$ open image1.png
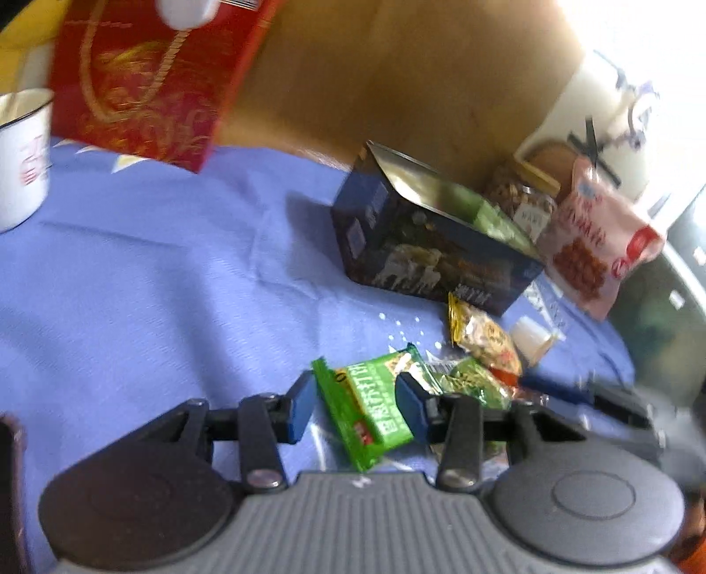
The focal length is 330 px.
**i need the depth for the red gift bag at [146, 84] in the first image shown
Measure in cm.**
~19.6 cm

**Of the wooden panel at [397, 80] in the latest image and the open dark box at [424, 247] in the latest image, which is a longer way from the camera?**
The wooden panel

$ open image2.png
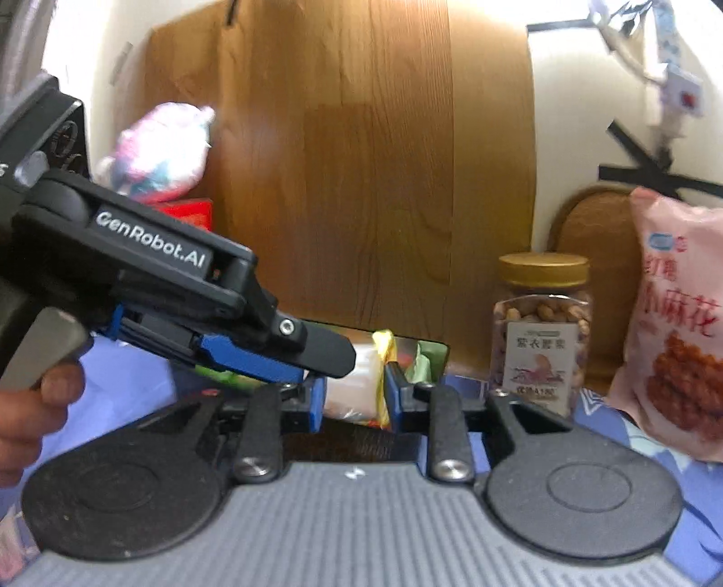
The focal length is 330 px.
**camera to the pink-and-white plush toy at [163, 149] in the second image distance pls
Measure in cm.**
~34.1 cm

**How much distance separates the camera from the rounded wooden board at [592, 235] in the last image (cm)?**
~28.0 cm

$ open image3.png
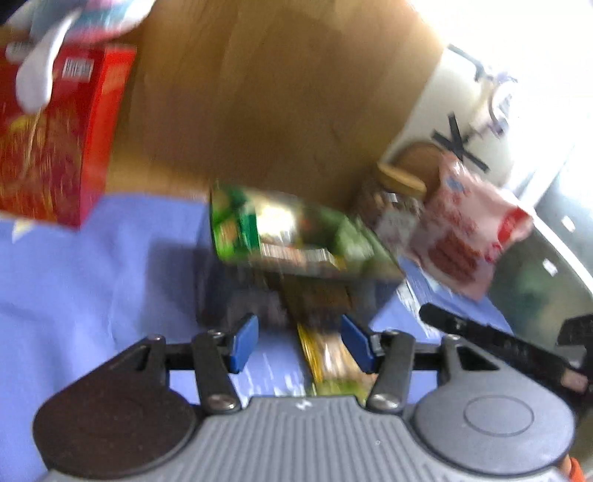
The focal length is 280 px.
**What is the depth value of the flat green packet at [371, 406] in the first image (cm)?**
~16.0 cm

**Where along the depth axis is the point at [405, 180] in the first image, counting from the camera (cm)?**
~33.6 cm

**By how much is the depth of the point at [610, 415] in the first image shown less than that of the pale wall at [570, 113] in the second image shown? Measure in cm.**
9.3 cm

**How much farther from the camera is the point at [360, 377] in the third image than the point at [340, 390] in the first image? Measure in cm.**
7.1 cm

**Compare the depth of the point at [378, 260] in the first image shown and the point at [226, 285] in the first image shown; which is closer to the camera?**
The point at [226, 285] in the first image shown

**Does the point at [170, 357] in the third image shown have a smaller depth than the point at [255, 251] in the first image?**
Yes

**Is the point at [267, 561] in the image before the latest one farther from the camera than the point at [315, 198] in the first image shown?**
No

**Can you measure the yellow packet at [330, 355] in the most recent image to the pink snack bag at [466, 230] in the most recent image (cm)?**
~37.2 cm

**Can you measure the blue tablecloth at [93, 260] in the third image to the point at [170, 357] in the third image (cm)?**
~21.3 cm

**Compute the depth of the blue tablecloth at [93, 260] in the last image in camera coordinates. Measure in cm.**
~21.4 cm

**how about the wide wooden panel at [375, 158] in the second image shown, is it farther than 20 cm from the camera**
Yes

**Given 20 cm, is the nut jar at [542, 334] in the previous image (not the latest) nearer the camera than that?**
No

